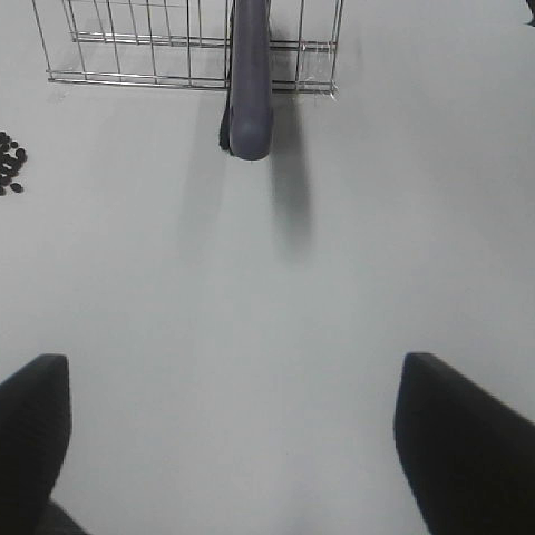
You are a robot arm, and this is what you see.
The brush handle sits 273 mm from the gripper's fingertips.
